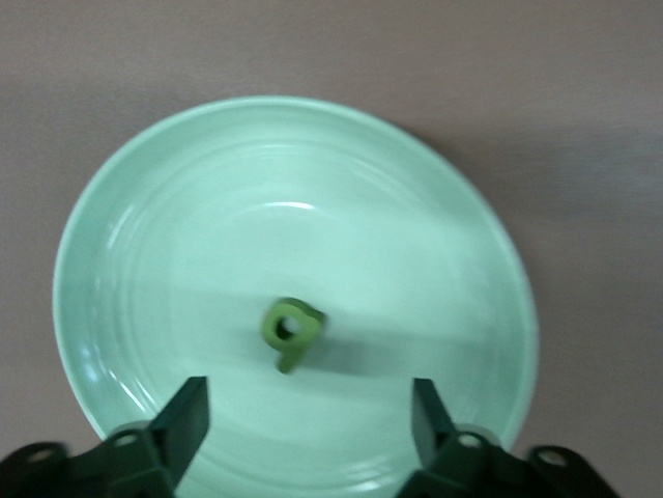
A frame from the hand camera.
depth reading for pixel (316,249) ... 17 centimetres.
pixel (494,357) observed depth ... 16 centimetres.
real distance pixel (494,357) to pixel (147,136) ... 16 centimetres.
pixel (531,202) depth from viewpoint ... 16 centimetres.
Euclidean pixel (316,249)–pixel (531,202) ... 9 centimetres.
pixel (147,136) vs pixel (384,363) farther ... Pixel (384,363).
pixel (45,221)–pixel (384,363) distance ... 18 centimetres.
